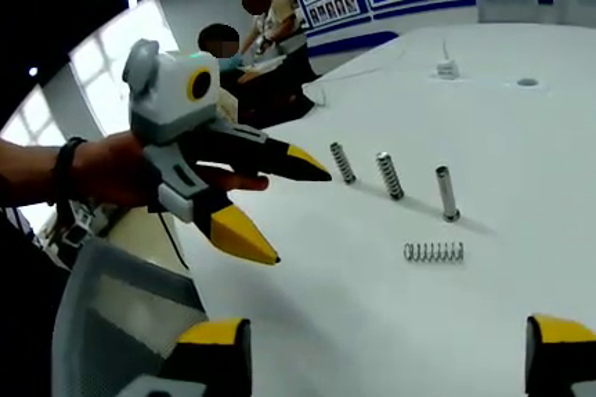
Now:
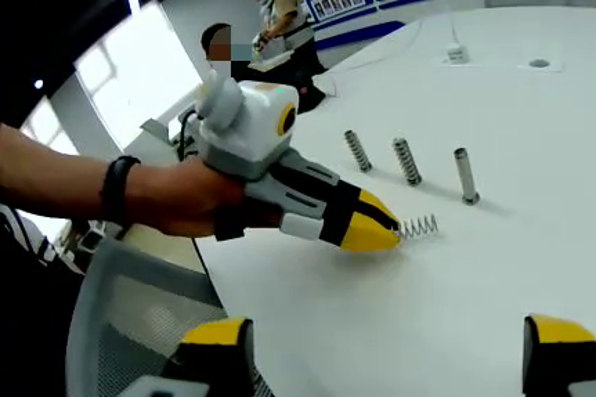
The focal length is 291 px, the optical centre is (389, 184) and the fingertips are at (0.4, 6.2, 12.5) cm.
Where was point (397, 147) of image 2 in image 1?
[381, 162]
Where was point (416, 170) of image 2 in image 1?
[399, 186]
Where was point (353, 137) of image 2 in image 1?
[338, 149]
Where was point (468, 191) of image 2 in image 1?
[448, 209]
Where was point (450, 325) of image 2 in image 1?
[431, 338]
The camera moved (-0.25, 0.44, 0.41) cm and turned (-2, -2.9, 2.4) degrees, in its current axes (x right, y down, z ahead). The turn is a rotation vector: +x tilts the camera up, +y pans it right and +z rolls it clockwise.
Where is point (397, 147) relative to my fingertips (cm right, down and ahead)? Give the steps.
In image 1: (381, 162)
Lens distortion: small
Without the rotation = (381, 162) rotated by (2, 2.9, -2.4) degrees = (395, 152)
Parallax in y = 152 − 147 = 5 px, too small to triangulate
Estimated depth ≈ 29.0 cm
Right of the camera = (x − centre x) × depth / focal length = (397 − 389) × 29.0 / 291 = 0.8 cm
Down from the camera = (y − centre y) × depth / focal length = (147 − 184) × 29.0 / 291 = -3.7 cm
Offset = (right, down, depth) − fingertips = (0.8, -3.7, 29.0) − (0.4, 6.2, 12.5) = (0.4, -9.9, 16.5) cm
Would closing now pinch that exact spot? no
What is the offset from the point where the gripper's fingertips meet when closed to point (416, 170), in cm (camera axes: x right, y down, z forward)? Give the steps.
In image 1: (399, 186)
Lens distortion: small
Without the rotation = (399, 186) rotated by (2, 2.9, -2.4) degrees = (414, 175)
Parallax in y = 175 − 170 = 5 px, too small to triangulate
Estimated depth ≈ 31.4 cm
Right of the camera = (x − centre x) × depth / focal length = (416 − 389) × 31.4 / 291 = 2.9 cm
Down from the camera = (y − centre y) × depth / focal length = (170 − 184) × 31.4 / 291 = -1.5 cm
Offset = (right, down, depth) − fingertips = (2.9, -1.5, 31.4) − (0.4, 6.2, 12.5) = (2.5, -7.7, 18.9) cm
Would closing now pinch that exact spot? no
